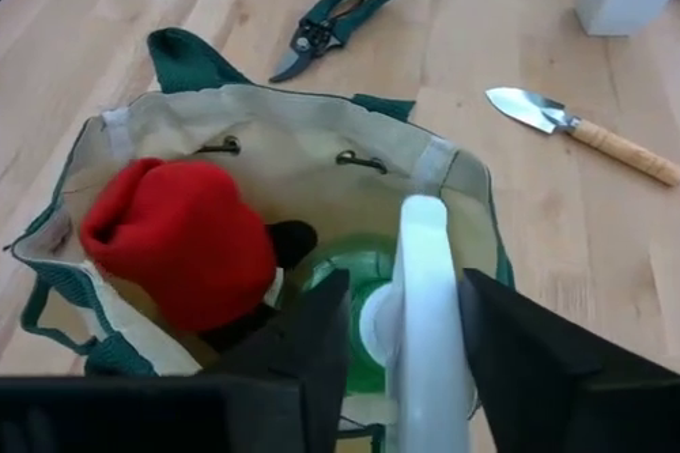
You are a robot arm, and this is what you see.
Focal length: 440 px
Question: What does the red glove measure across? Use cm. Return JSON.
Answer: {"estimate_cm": 8}

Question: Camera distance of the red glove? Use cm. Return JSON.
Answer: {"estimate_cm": 17}

